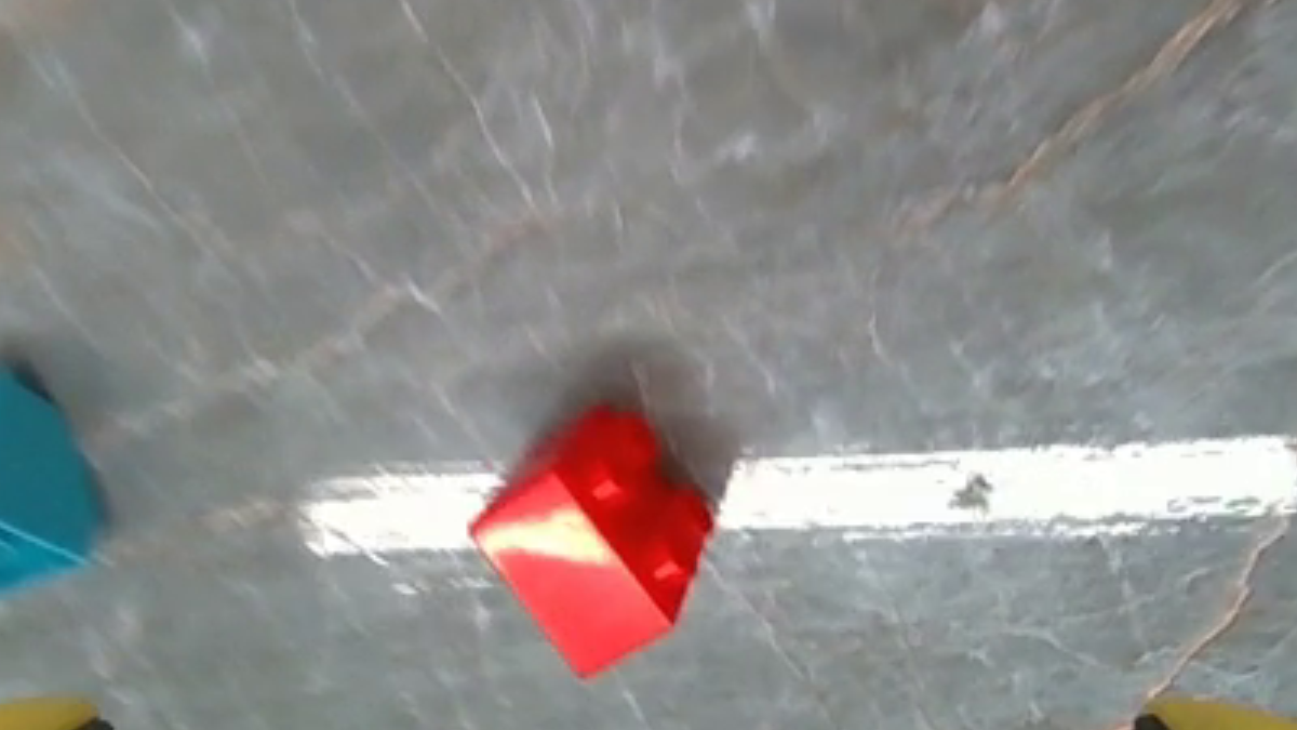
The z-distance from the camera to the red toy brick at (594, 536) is 8 inches.
